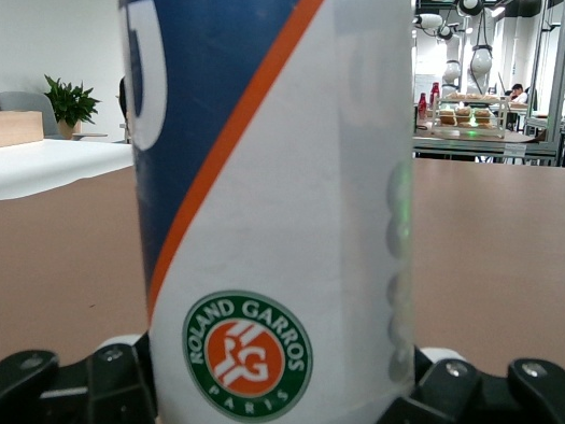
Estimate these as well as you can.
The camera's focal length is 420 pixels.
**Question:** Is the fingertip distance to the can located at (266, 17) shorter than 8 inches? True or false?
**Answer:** True

